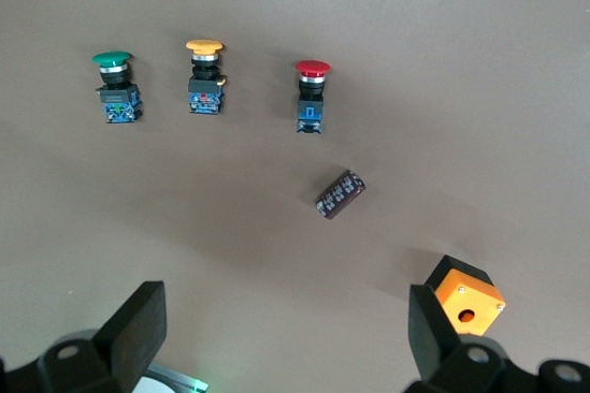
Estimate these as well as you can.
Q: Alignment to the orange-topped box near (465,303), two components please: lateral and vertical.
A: Right: 0.199 m and down: 0.182 m
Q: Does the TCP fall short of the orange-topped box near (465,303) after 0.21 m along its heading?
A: Yes
